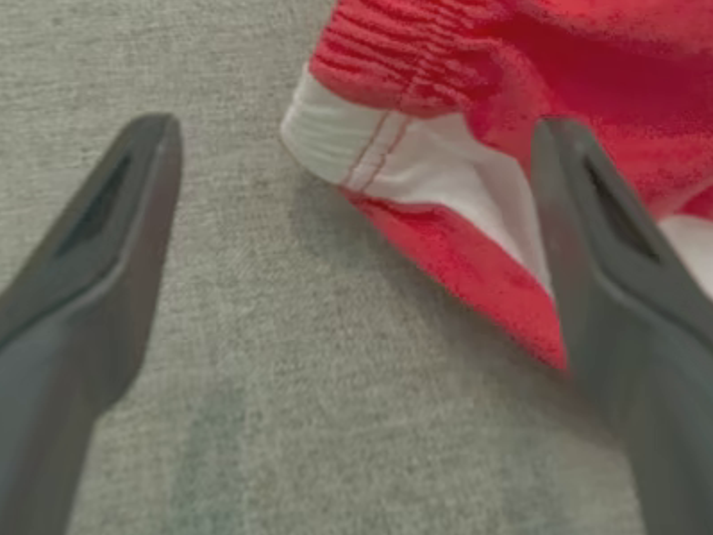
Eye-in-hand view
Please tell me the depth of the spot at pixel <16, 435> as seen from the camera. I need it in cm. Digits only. 6.9
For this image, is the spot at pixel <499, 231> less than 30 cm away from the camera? yes
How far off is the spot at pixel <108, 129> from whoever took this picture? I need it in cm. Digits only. 17.2
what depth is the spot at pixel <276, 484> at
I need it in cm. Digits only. 14.2
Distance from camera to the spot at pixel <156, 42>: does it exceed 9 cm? yes
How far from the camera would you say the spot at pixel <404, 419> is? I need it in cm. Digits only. 14.9
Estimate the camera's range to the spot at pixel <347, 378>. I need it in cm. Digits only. 15.1
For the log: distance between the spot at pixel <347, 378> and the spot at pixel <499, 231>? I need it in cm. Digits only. 3.5
